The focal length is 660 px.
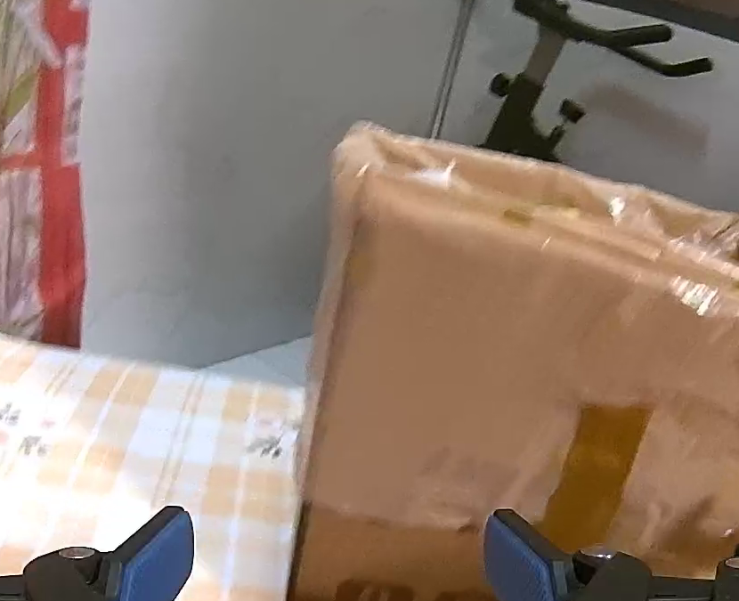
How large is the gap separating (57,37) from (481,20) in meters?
1.28

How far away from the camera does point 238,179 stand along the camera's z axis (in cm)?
132.3

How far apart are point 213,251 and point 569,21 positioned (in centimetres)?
82.9

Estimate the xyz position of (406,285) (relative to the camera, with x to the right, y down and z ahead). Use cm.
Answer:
(1.2, -0.5, 21.8)

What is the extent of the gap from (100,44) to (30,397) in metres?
0.77

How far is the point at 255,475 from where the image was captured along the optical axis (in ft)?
1.32

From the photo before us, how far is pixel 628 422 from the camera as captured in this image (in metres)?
0.23

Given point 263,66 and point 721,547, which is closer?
point 721,547

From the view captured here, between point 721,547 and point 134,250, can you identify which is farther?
point 134,250

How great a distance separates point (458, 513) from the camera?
0.25 meters

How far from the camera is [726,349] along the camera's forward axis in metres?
0.22

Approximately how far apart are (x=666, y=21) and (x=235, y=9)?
972 mm

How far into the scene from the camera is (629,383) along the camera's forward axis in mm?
229

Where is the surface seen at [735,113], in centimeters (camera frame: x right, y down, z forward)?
(79.5, -42.0, 125.3)

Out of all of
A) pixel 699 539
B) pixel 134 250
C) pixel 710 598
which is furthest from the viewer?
pixel 134 250

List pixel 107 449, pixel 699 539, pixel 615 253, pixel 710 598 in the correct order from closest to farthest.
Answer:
pixel 710 598, pixel 615 253, pixel 699 539, pixel 107 449

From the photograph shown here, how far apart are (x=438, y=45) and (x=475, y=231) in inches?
61.67

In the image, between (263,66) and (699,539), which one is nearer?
(699,539)

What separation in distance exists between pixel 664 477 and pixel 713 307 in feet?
0.24

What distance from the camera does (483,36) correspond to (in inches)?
65.01

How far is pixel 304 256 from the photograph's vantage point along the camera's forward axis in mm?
1547

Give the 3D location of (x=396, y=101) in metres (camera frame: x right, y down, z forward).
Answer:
(0.069, -0.491, 1.590)

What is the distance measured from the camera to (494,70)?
1.66 m
